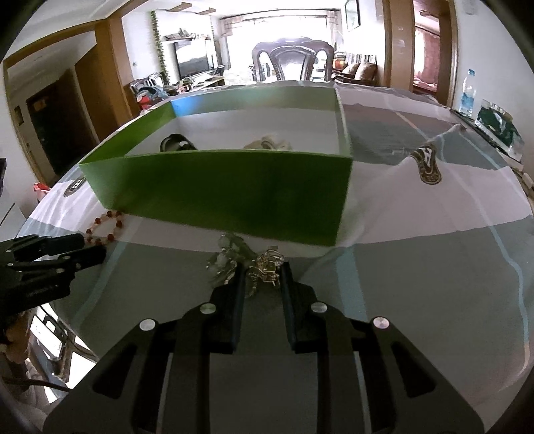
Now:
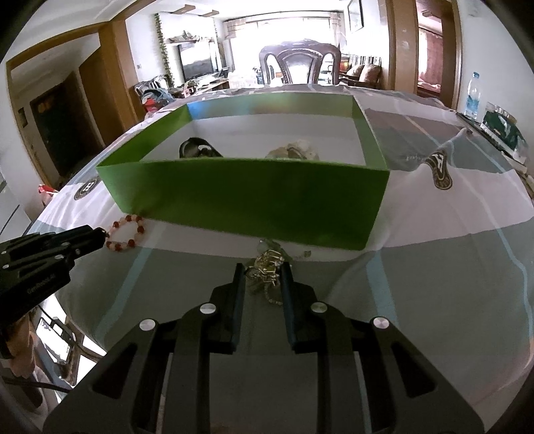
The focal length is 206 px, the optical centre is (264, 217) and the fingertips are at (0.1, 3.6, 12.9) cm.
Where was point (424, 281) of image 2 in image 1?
[402, 279]
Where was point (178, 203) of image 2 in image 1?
[155, 198]
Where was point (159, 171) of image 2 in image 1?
[139, 167]
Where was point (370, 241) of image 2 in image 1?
[341, 236]
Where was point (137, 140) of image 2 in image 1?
[121, 136]
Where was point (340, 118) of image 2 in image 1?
[320, 111]
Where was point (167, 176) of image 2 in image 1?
[146, 171]
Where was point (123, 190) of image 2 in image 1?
[105, 187]
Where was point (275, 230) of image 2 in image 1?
[243, 224]
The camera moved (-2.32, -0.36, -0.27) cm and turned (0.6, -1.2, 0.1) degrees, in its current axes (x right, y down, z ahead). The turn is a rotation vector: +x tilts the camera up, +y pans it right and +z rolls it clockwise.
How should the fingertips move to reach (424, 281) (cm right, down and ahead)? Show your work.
Same point in image 1: (402, 279)
Lens distortion: too large to triangulate
Depth by eye ~ 11.7 cm
Right of the camera ~ 12.4 cm
Down from the camera ~ 4.9 cm
From the fingertips = (right, down, depth) - fingertips = (12.4, 4.9, 11.7) - (0.1, 3.6, 12.9) = (12.3, 1.3, -1.2) cm
Between the fingers? no
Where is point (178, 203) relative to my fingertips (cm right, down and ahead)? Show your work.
Same point in image 1: (155, 198)
Lens distortion: too large to triangulate
Depth by eye ~ 16.7 cm
Right of the camera ~ -7.4 cm
Down from the camera ~ -1.2 cm
From the fingertips = (right, down, depth) - fingertips = (-7.4, -1.2, 16.7) - (0.1, 3.6, 12.9) = (-7.5, -4.8, 3.8) cm
Between the fingers? no
